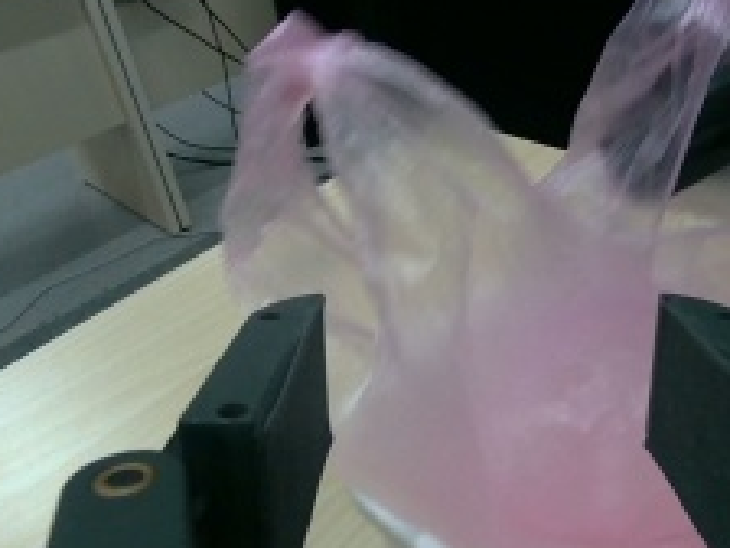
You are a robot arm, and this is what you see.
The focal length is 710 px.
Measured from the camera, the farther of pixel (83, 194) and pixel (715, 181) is pixel (83, 194).
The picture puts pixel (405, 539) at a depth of 172 millimeters.
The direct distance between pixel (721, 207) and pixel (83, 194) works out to 2224 millimeters.
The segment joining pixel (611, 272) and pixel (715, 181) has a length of 49 millimeters.
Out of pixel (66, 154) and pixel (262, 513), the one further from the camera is pixel (66, 154).
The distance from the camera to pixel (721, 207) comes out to 194 millimeters.
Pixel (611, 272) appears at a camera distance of 175 millimeters.
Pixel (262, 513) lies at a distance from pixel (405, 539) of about 108 millimeters.
